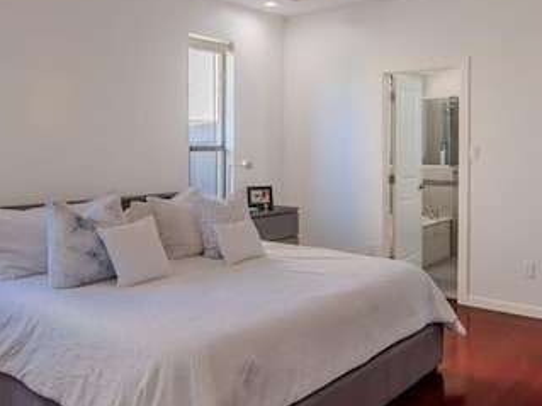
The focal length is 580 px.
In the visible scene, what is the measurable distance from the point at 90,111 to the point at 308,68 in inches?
94.1

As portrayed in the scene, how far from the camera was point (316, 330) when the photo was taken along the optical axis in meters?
2.58

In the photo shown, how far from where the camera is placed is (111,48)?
14.2 ft

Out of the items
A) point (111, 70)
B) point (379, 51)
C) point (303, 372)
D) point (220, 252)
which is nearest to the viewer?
point (303, 372)

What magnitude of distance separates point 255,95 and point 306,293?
3196mm

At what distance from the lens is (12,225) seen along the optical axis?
3310mm

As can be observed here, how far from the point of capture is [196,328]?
2266 millimetres

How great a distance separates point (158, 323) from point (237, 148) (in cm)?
333

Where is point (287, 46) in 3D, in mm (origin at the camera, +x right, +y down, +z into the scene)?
(178, -1642, 5896)

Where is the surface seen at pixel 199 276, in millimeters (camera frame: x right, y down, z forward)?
(-387, 387, 3178)

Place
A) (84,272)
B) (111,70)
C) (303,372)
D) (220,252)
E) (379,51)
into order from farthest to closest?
(379,51) > (111,70) > (220,252) > (84,272) > (303,372)

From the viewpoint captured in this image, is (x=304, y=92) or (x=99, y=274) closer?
(x=99, y=274)

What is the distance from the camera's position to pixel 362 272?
3250 mm

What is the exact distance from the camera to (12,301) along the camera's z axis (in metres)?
2.84

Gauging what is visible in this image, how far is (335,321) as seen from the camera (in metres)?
2.69

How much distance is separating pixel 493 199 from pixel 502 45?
1.25 metres

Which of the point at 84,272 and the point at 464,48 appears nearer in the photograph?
the point at 84,272

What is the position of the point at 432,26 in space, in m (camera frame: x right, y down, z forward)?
(1.41, -1.54, 4.88)

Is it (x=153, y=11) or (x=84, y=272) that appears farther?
(x=153, y=11)

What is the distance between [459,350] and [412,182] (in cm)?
222

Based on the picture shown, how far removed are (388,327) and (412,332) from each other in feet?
0.81

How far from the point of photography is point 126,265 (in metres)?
3.03

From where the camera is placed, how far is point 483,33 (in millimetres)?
4612
